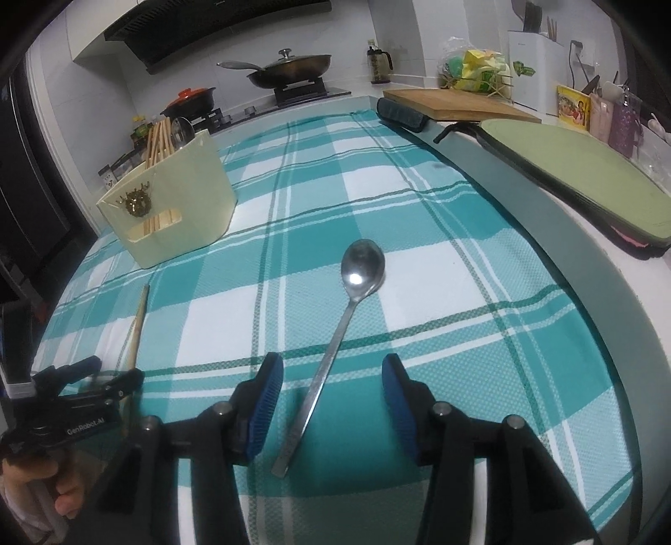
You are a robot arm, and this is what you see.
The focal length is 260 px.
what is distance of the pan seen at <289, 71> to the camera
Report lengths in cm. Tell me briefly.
61.6 cm or so.

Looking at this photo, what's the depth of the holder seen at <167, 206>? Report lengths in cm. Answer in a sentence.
The holder seen at <167, 206> sits about 23.9 cm away.

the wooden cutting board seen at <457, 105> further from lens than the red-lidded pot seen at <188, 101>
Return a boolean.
false

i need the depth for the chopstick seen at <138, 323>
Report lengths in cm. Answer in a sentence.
I'd say 22.7 cm.

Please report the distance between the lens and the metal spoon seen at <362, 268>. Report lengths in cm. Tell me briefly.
18.7 cm, roughly.

